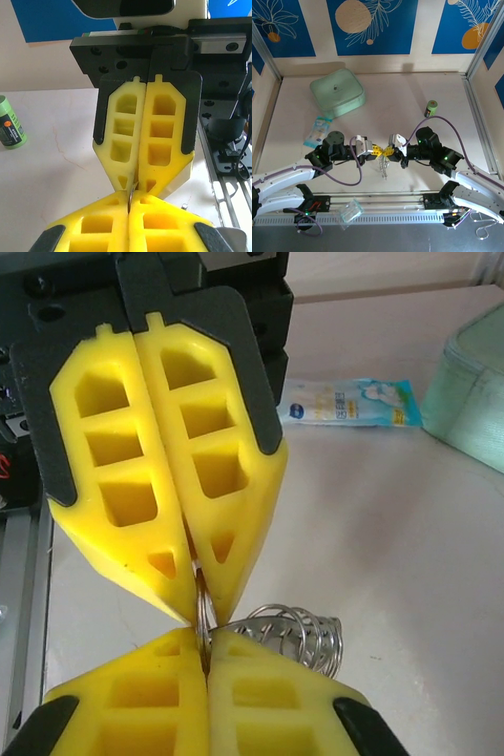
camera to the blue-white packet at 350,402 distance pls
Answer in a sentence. Relative to the camera, the blue-white packet at 350,402 sits at a depth of 44.6 cm.
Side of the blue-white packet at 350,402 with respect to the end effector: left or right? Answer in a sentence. To center on the blue-white packet at 350,402, the arm must translate right.
